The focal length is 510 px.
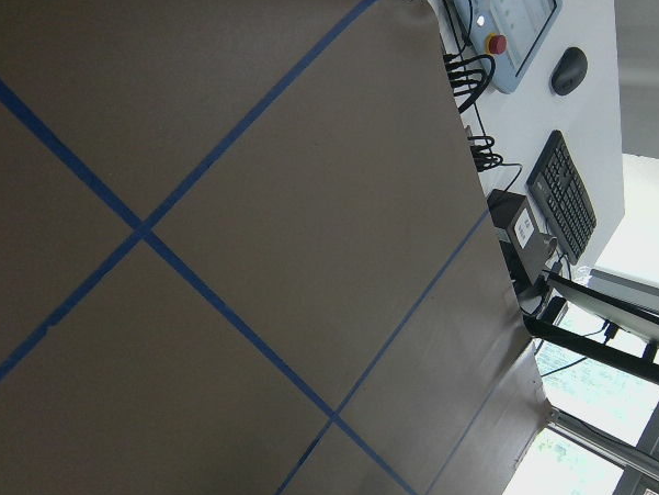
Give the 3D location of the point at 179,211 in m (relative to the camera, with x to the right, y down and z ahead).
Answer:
(-0.132, -0.032, 0.445)

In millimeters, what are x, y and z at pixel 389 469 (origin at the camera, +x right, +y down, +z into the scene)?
(99, 363, 835)

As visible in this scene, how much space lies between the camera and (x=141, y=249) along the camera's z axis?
16.99 inches

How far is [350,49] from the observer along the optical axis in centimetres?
52.2

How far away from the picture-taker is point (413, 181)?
65.6 cm

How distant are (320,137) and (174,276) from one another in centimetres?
20.4

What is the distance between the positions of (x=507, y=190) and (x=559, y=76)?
25.1 centimetres

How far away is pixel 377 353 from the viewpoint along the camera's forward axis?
0.716m

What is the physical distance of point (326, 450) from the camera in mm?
700

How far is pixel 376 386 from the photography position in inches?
29.11

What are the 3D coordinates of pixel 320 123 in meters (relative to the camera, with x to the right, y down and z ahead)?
(-0.009, -0.128, 0.524)

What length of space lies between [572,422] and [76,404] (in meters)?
1.210

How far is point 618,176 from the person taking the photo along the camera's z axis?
1.414m

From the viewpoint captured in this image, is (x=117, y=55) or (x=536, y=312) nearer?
(x=117, y=55)

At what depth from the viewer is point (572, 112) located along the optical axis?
1108 mm

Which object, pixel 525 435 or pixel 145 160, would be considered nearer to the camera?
pixel 145 160

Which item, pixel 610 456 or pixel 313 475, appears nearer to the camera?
pixel 313 475

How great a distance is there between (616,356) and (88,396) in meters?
1.047

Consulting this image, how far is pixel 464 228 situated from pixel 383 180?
21.9cm

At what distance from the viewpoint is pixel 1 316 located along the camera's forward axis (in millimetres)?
372

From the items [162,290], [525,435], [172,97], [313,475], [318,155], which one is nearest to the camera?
[172,97]

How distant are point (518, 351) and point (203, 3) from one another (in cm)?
91.2

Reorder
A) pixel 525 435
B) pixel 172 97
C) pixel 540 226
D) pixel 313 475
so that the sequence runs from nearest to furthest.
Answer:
pixel 172 97, pixel 313 475, pixel 540 226, pixel 525 435
